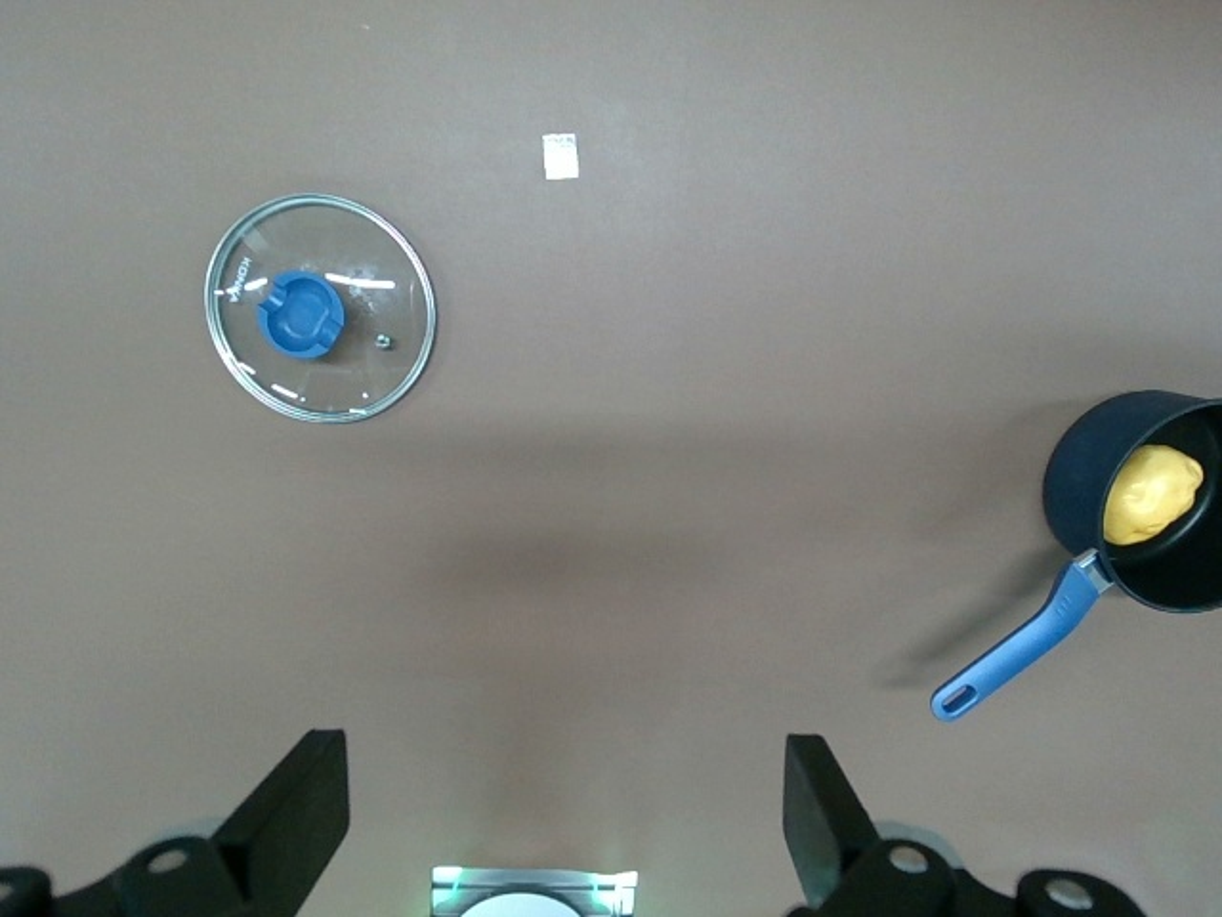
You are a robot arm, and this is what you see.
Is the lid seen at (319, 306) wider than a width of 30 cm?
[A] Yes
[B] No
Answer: [B] No
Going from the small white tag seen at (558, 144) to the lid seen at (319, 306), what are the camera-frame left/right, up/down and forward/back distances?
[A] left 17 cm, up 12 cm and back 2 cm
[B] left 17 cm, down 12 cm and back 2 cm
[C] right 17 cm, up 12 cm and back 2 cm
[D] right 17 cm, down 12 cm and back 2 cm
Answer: [B] left 17 cm, down 12 cm and back 2 cm
